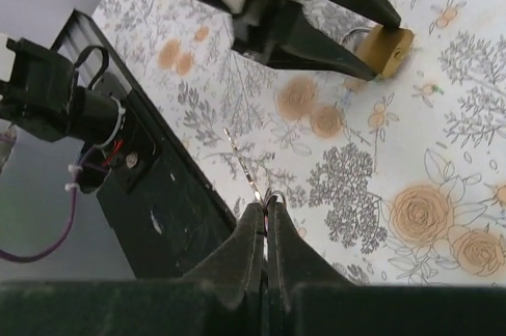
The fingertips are 6.0 inches off the table.
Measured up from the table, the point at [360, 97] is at 0.0 inches.
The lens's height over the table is 10.6 inches.
